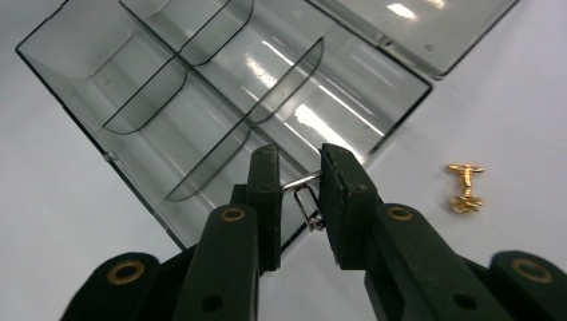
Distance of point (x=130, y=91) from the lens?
193mm.

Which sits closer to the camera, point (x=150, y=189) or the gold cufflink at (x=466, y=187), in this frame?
The gold cufflink at (x=466, y=187).

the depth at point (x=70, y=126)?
199mm.

